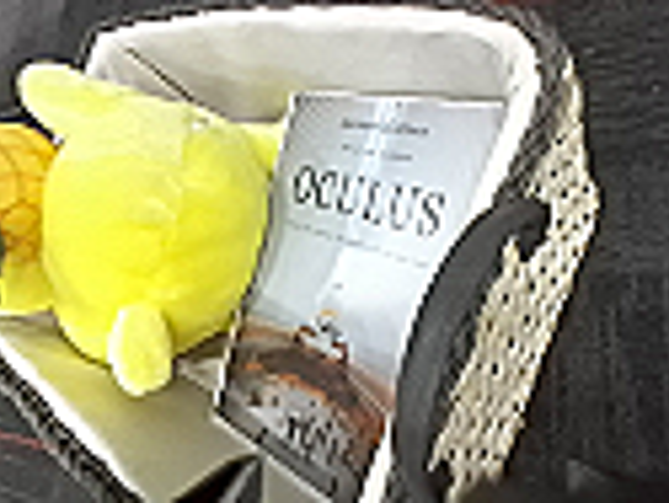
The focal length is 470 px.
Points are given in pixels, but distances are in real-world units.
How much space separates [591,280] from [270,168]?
0.245 m

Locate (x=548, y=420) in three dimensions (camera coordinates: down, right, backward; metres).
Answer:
(0.113, 0.143, -0.310)

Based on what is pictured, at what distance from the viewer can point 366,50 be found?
0.886ft

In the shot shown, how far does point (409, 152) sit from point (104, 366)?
293mm

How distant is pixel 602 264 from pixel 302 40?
248 mm

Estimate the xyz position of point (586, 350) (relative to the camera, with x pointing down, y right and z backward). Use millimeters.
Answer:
(66, 168, -310)

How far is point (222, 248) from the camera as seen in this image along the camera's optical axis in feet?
1.038

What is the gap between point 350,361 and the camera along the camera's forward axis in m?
0.297

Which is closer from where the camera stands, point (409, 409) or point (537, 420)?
point (409, 409)

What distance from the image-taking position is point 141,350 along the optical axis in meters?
0.300

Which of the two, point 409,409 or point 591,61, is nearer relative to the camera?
point 409,409

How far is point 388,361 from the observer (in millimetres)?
279

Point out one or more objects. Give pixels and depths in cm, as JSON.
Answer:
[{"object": "book titled OCULUS", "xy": [345, 270], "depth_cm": 30.6}, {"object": "yellow plush toy", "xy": [147, 222], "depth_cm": 28.8}, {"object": "cream woven basket", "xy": [537, 318], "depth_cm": 27.8}]

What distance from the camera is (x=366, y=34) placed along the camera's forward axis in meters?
0.258

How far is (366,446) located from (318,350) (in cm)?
6.8

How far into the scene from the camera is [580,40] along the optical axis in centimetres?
36.3

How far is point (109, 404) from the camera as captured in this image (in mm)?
326

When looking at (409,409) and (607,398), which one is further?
(607,398)
